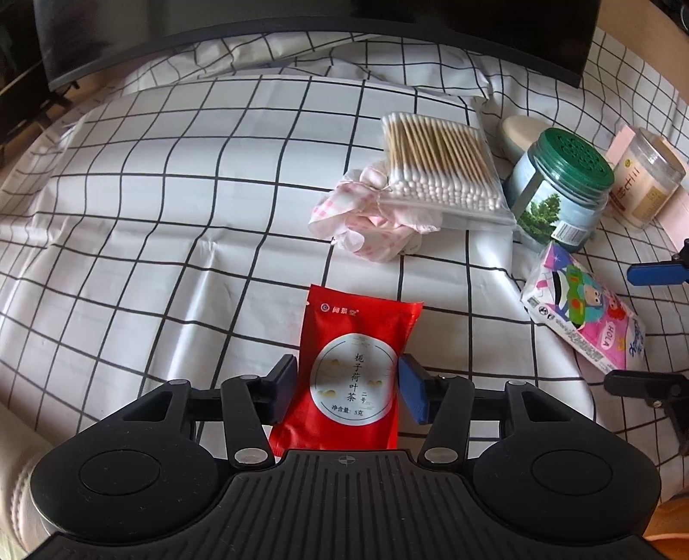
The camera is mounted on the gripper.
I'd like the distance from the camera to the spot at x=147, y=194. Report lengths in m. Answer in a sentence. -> The spot at x=147, y=194 is at a depth of 0.214 m.
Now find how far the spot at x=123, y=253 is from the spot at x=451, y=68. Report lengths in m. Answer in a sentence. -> The spot at x=123, y=253 lies at a distance from the spot at x=451, y=68 of about 0.408 m.
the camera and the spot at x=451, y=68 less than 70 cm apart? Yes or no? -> Yes
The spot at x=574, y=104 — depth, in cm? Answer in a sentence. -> The spot at x=574, y=104 sits 30.5 cm from the camera.
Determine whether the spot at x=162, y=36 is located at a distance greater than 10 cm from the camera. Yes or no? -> Yes
